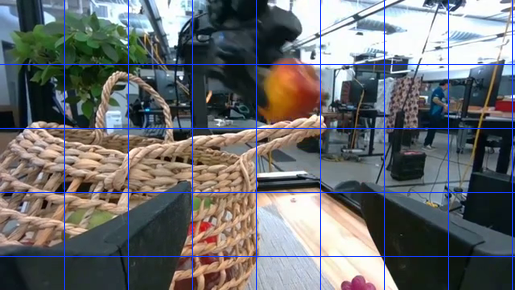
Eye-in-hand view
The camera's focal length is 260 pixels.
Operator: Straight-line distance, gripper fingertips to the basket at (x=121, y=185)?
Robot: The distance from the fingertips to the basket at (x=121, y=185) is 13.6 cm.
